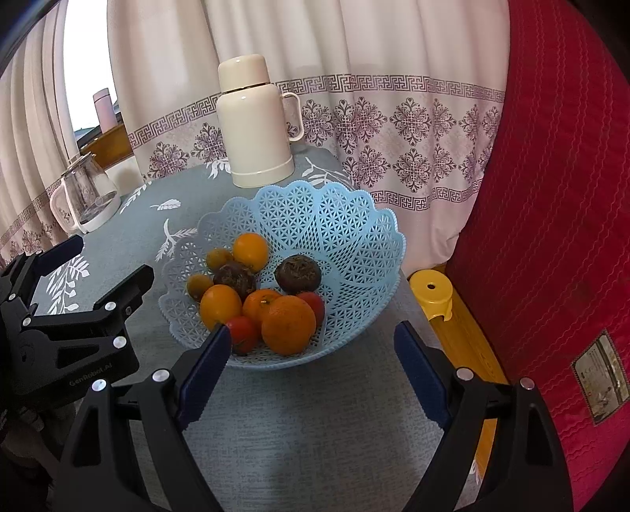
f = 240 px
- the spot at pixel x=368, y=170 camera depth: 735 millimetres
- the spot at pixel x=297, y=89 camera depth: 536 millimetres
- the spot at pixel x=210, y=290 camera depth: 180 millimetres
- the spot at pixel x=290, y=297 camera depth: 158 millimetres
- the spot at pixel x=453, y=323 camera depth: 893 millimetres
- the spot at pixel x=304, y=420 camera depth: 131 millimetres
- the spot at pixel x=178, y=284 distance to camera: 198 millimetres
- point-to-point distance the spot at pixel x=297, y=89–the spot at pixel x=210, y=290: 601 millimetres
